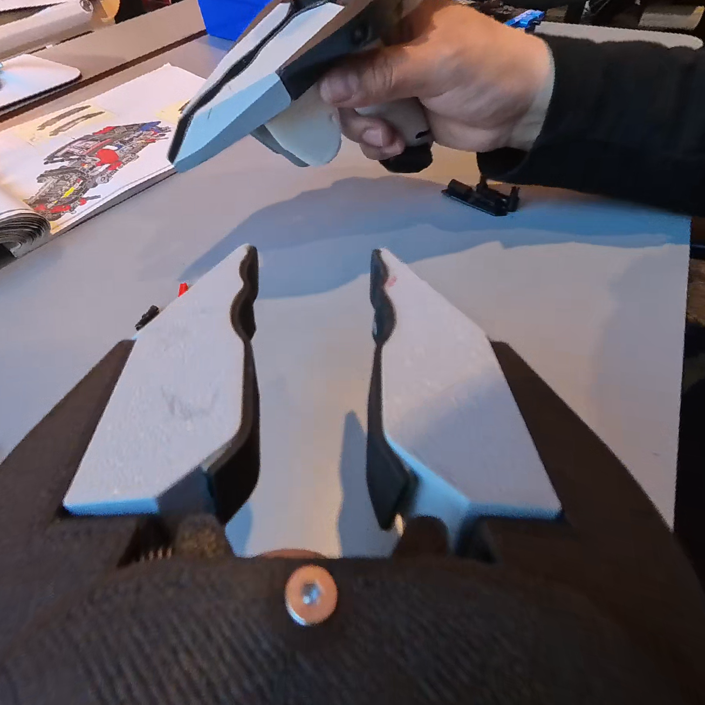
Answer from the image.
**What distance is the point at x=594, y=22 from the camera at?**
55.2 centimetres

**Which is the more distant of the point at x=221, y=386 and the point at x=398, y=89?**
The point at x=398, y=89

**The point at x=328, y=378 closer than the point at x=565, y=530? (yes/no)**
No

**quick check: the point at x=314, y=553 or the point at x=136, y=123 closer to cam?**
The point at x=314, y=553

**The point at x=398, y=89 to the point at x=221, y=386, how far?**
18.6 centimetres

